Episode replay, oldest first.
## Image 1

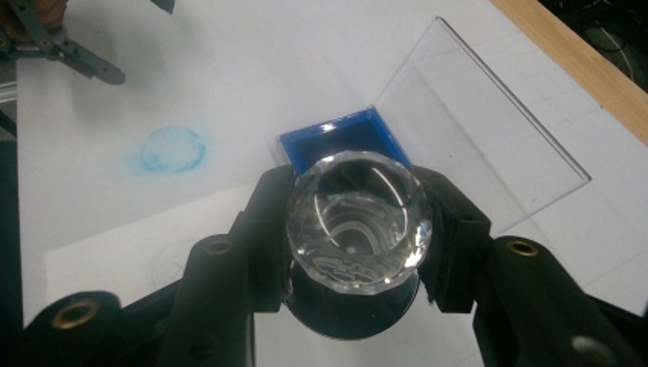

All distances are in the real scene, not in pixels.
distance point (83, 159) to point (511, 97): 0.30 m
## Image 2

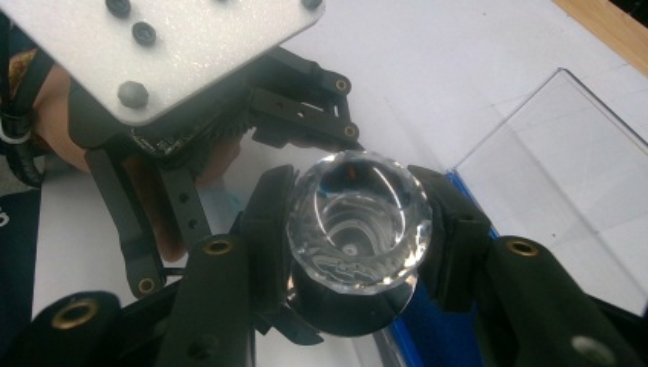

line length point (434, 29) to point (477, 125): 0.12 m
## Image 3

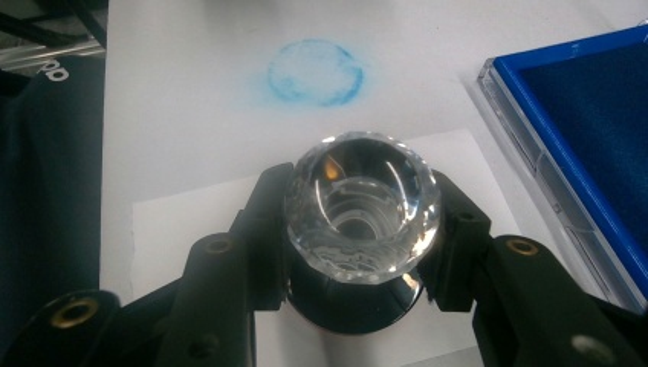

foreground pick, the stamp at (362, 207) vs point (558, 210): The stamp at (362, 207)
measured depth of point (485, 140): 0.15 m
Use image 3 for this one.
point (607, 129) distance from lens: 0.14 m
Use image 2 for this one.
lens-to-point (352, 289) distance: 0.08 m
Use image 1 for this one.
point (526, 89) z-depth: 0.33 m
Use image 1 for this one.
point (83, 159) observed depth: 0.25 m
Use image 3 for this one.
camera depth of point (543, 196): 0.14 m
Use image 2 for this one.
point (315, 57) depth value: 0.30 m
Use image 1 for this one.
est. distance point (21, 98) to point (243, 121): 0.18 m
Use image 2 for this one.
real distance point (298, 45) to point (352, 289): 0.27 m
